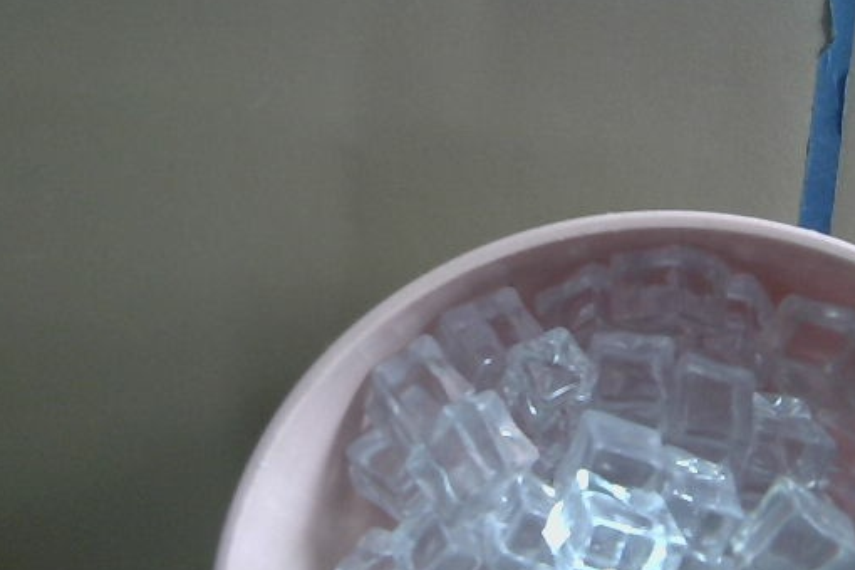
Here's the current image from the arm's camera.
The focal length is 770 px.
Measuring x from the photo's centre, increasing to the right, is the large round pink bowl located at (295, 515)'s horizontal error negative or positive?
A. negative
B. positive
A.
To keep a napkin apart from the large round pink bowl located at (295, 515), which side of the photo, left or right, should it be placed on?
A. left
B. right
B.
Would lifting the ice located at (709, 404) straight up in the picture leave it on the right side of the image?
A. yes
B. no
A.
